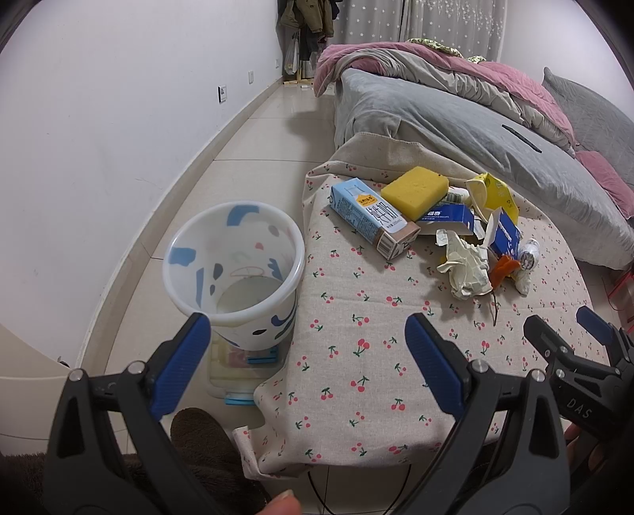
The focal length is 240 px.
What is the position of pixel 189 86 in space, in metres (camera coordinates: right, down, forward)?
(-0.451, -0.626, 0.694)

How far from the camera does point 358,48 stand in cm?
80.0

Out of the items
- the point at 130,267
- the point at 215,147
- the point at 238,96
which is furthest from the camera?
the point at 238,96

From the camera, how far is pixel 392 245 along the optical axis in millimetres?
258

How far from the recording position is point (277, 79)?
1.925 metres

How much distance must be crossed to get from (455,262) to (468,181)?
145mm

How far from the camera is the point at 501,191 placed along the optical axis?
0.279m

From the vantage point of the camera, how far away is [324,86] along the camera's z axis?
1026mm

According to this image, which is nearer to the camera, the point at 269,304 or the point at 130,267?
the point at 269,304

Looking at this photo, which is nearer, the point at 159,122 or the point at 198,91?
the point at 159,122

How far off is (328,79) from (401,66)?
37.5 cm

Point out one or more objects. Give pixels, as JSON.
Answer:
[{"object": "clear box", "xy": [237, 376]}, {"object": "white wall", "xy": [98, 119]}]

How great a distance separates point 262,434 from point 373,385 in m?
0.166

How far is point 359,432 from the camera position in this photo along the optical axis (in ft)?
0.522

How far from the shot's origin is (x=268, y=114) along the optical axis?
4.701 feet

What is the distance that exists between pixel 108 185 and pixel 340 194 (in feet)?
1.886

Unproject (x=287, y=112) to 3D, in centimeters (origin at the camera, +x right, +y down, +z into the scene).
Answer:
(-13.5, -93.0, 146.3)

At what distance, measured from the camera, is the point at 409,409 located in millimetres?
170
